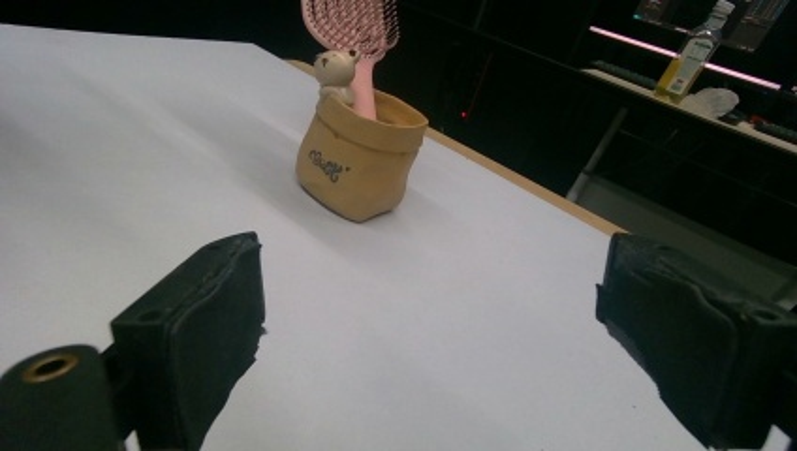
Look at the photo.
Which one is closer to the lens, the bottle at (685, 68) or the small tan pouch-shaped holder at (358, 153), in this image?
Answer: the small tan pouch-shaped holder
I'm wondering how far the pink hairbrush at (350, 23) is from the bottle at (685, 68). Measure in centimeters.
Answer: 114.4 cm
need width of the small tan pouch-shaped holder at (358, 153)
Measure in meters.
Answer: 0.077 m
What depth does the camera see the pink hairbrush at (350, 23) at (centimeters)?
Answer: 30.2 cm
